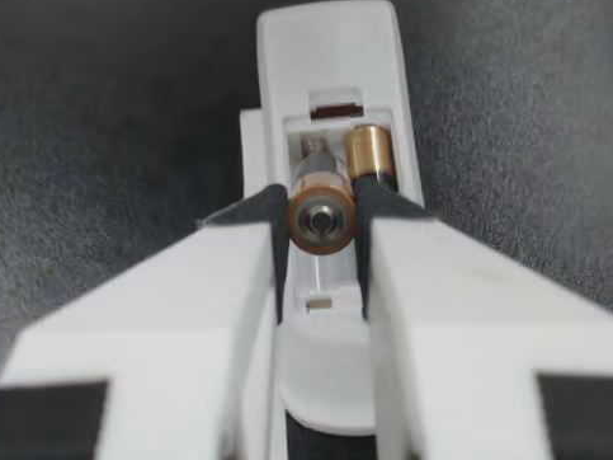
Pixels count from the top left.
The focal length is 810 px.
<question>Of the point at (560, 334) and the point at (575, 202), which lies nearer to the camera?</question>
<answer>Looks like the point at (560, 334).</answer>
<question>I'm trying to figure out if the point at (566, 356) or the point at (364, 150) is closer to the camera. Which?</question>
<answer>The point at (566, 356) is closer to the camera.</answer>
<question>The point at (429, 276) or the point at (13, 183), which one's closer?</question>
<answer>The point at (429, 276) is in front.</answer>
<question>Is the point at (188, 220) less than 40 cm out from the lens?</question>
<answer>yes</answer>
